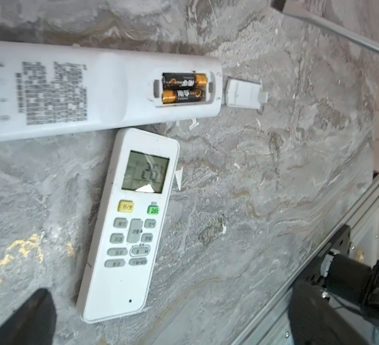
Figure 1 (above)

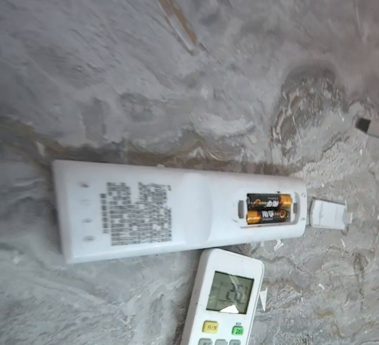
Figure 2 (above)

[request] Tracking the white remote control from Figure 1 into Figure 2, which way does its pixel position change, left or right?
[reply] right
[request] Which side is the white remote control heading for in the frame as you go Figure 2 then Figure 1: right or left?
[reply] left
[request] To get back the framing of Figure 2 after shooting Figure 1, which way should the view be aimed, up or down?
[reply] up
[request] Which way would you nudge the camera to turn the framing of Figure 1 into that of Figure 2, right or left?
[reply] left
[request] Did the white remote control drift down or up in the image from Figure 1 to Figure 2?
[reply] down
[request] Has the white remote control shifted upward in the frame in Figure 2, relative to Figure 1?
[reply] no
